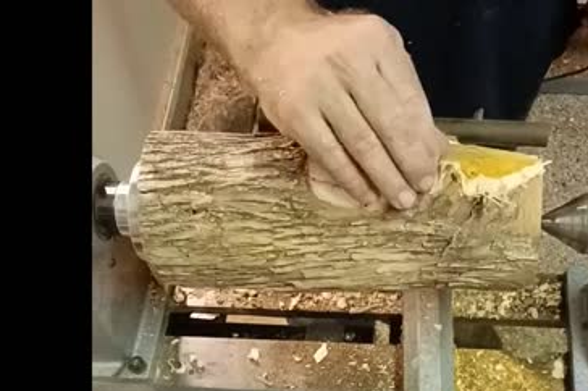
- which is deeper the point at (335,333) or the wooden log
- the point at (335,333)
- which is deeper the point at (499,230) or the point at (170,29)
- the point at (170,29)
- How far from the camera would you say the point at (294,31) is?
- about 1.25 m
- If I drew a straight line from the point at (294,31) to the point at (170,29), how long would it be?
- about 0.74 m
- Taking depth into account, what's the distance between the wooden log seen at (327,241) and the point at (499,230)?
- about 0.13 m
